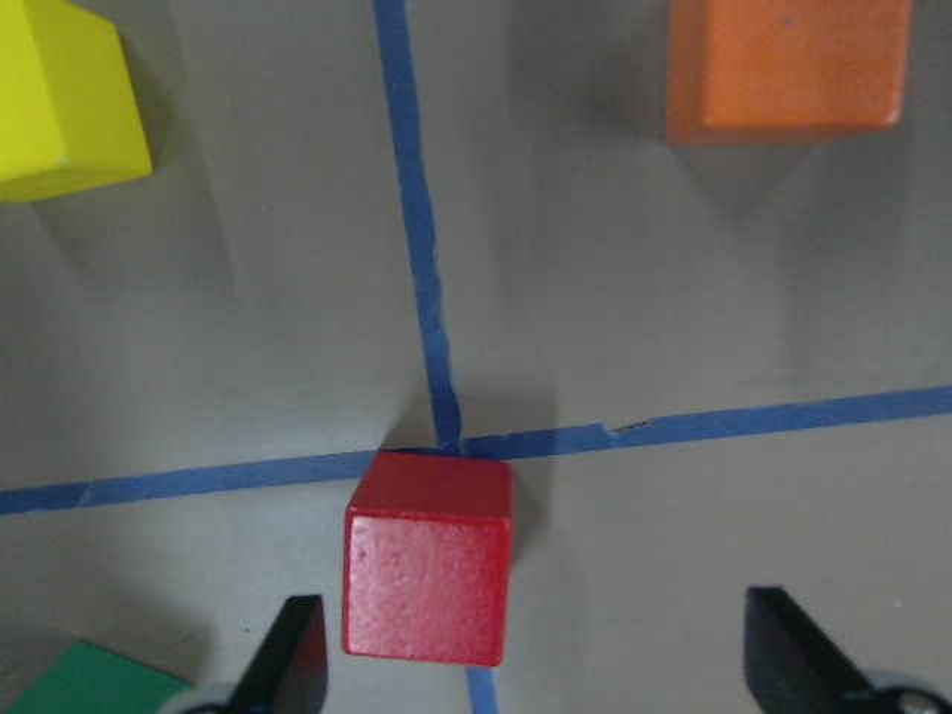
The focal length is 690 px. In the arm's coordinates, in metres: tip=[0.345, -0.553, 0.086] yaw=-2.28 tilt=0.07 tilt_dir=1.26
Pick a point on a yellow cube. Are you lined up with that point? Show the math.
Yellow cube: at (70, 127)
Where the gripper would land: (527, 483)
Gap right in the picture: about -0.123 m
Gap up in the picture: about 0.119 m
Picture right, in the arm's axes = (cos(yaw), sin(yaw)) = (cos(-2.28), sin(-2.28)) = (-0.651, -0.759)
Picture up, in the arm's axes = (-sin(yaw), cos(yaw)) = (0.759, -0.651)
Move = gap right * picture right + gap up * picture up = -0.123 * (-0.651, -0.759) + 0.119 * (0.759, -0.651) = (0.170, 0.016) m
New position = tip + move = (0.345, -0.553) + (0.170, 0.016) = (0.515, -0.537) m
Distance to move = sqrt(0.170^2 + 0.016^2) = 0.171 m
Lined up (within 0.02 m)? 0.171 >= 0.02, so no
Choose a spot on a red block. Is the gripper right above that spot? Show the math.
Red block: at (427, 528)
Where the gripper would land: (527, 483)
Gap right in the picture: about -0.030 m
Gap up in the picture: about 0.002 m
Picture right, in the arm's axes = (cos(yaw), sin(yaw)) = (cos(-2.28), sin(-2.28)) = (-0.651, -0.759)
Picture up, in the arm's axes = (-sin(yaw), cos(yaw)) = (0.759, -0.651)
Move = gap right * picture right + gap up * picture up = -0.030 * (-0.651, -0.759) + 0.002 * (0.759, -0.651) = (0.021, 0.021) m
New position = tip + move = (0.345, -0.553) + (0.021, 0.021) = (0.366, -0.532) m
Distance to move = sqrt(0.021^2 + 0.021^2) = 0.030 m
Lined up (within 0.02 m)? 0.030 >= 0.02, so no
